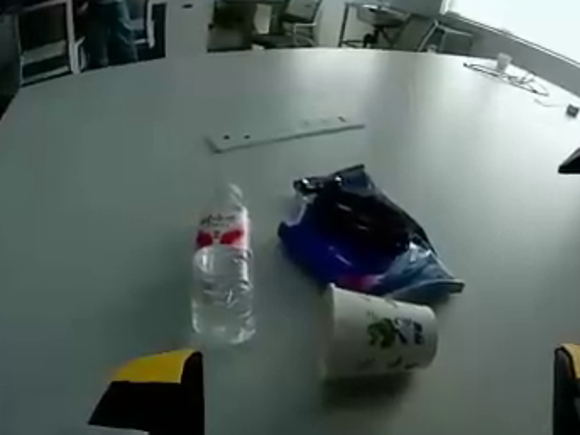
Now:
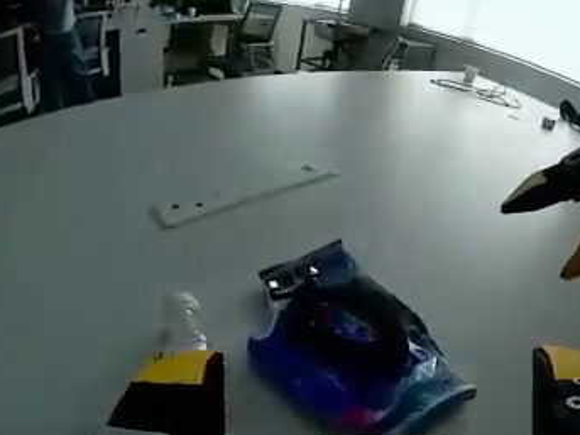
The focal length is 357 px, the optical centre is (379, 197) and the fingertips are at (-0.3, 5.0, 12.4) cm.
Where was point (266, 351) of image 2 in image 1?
[293, 234]
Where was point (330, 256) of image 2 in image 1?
[353, 176]
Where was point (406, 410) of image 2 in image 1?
[400, 284]
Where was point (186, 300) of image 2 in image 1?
[233, 189]
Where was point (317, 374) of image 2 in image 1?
[331, 253]
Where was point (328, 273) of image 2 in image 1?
[350, 186]
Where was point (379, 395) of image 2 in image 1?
[379, 265]
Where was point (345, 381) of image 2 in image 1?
[353, 259]
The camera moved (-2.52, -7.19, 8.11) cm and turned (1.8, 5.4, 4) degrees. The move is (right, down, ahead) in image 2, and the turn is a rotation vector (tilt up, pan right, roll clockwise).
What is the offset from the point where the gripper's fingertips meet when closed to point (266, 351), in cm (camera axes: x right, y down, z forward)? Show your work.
In image 1: (293, 234)
Lens distortion: too large to triangulate
Depth ≈ 25.8 cm
Right of the camera ≈ -9.1 cm
Down from the camera ≈ 12.4 cm
Offset = (right, down, depth) - fingertips = (-9.1, 12.4, 25.8) - (-0.3, 5.0, 12.4) = (-8.8, 7.4, 13.4) cm
Is that point where the fingertips would close? no
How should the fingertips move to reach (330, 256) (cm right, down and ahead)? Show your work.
In image 1: (353, 176)
Lens distortion: small
Corrected for the turn = (353, 176) rotated by (-1.8, -5.4, -4) degrees = (318, 190)
Parallax in y = 190 - 256 = -66 px
Pixels from centre = 190 - 197 = -7 px
Depth = (focal length · move down - pixels from centre · move ahead) / parallax = (357 · (-7.19) - (-7) · 8.11) / (-66) = (-2566.83 - (-56.77)) / (-66) = -2510.06 / (-66) = 38.0 cm
Right of the camera = (x - centre x) · depth / focal length = (330 - 379) · 38.0 / 357 = -5.2 cm
Down from the camera = (y - centre y) · depth / focal length = (256 - 197) · 38.0 / 357 = 6.3 cm
Offset = (right, down, depth) - fingertips = (-5.2, 6.3, 38.0) - (-0.3, 5.0, 12.4) = (-4.9, 1.3, 25.6) cm
Is that point where the fingertips would close? no
